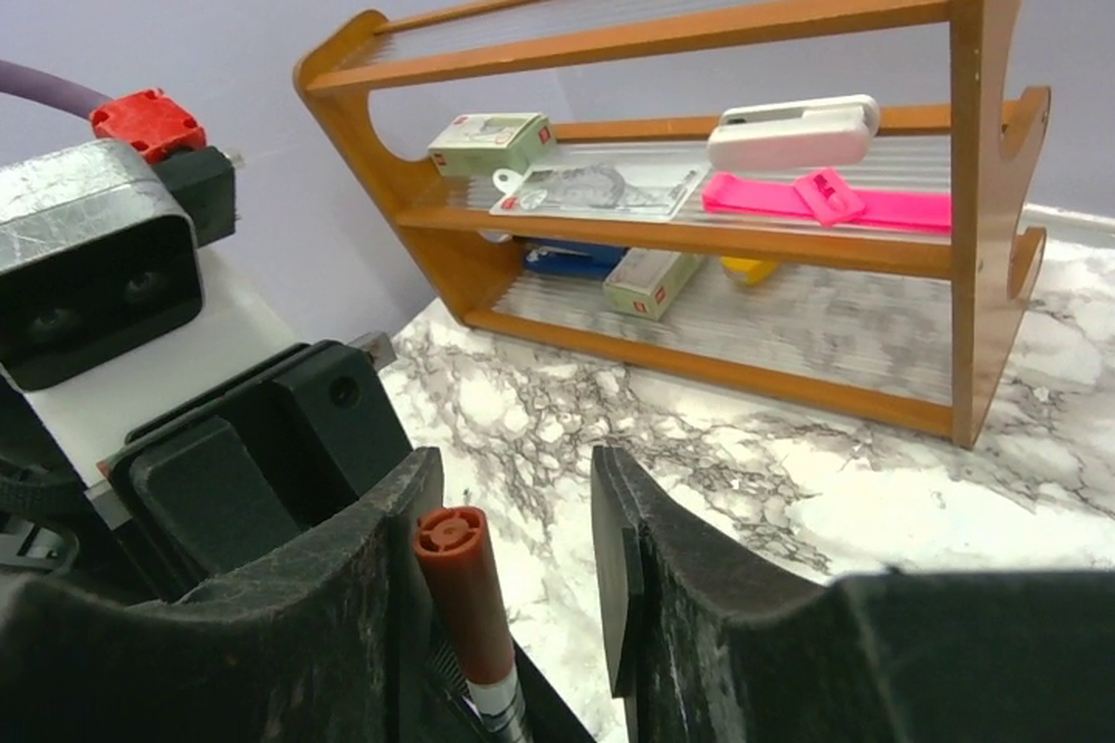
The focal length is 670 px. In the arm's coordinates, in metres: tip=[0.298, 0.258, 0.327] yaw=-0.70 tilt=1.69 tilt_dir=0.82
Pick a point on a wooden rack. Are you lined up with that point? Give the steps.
Wooden rack: pixel (971, 138)
Going straight down, the gripper lands: below the image
Gap right in the image ≈ 0.170 m
Gap up in the image ≈ 0.168 m
Image right, in the arm's axes = (cos(yaw), sin(yaw)) = (cos(-0.70), sin(-0.70)) = (0.765, -0.644)
Image up, in the arm's axes = (-sin(yaw), cos(yaw)) = (0.644, 0.765)
Move = gap right * image right + gap up * image up = 0.170 * (0.765, -0.644) + 0.168 * (0.644, 0.765) = (0.238, 0.019) m
New position = tip + move = (0.298, 0.258) + (0.238, 0.019) = (0.536, 0.277) m
Distance to move = sqrt(0.238^2 + 0.019^2) = 0.239 m
Lined up (within 0.02 m)? 0.239 >= 0.02, so no
